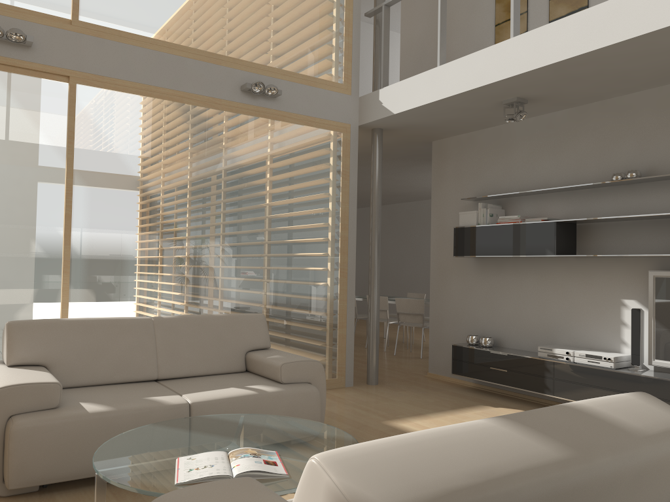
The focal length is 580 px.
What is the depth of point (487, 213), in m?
5.798
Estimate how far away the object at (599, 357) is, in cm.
475.5
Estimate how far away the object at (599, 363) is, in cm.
475.7
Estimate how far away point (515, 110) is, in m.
4.959
